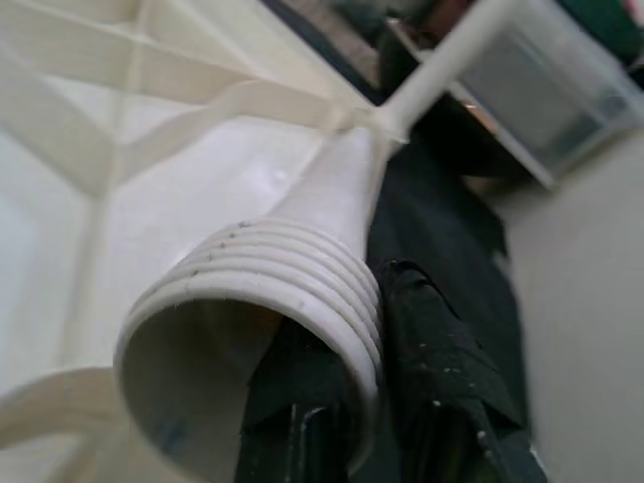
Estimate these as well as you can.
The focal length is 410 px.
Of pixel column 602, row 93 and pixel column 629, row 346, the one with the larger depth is pixel column 602, row 93.
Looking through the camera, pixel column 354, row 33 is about 83 cm away.
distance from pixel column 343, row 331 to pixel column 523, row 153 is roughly 64 cm
